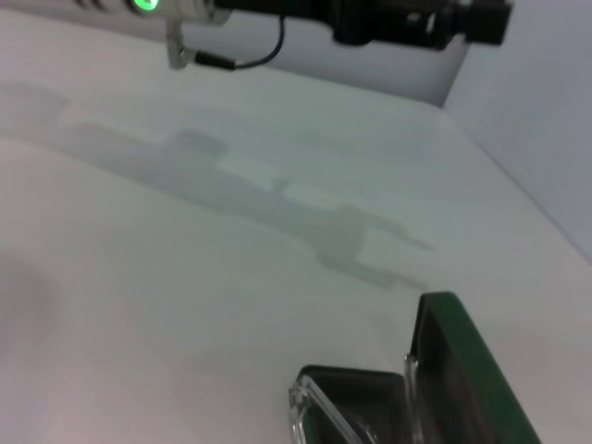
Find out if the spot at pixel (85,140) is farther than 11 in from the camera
yes

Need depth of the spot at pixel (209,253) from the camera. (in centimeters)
35.8 cm

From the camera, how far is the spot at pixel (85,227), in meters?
0.344 m

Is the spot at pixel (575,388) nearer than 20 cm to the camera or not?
no

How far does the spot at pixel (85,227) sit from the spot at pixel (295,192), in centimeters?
16.9 cm

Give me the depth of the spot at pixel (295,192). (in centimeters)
45.3 cm

